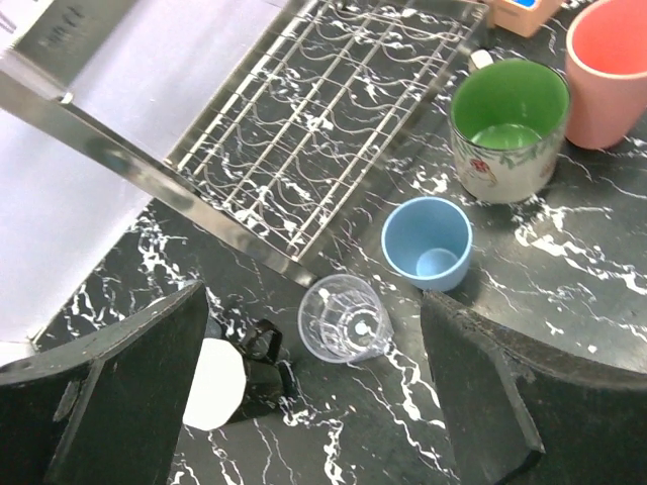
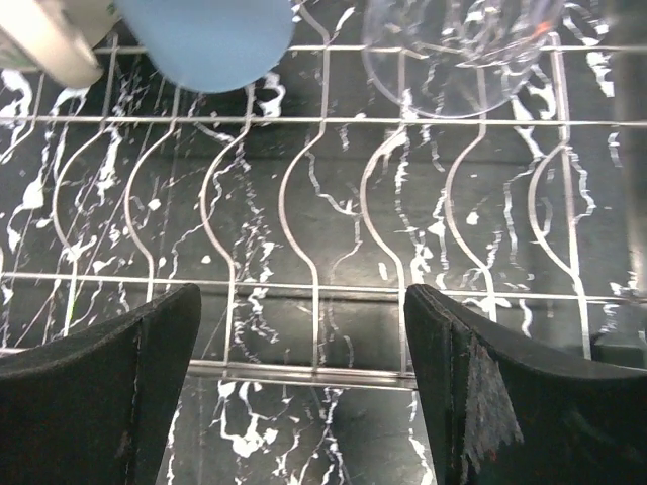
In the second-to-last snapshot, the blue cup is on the right.
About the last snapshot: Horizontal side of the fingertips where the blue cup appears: left
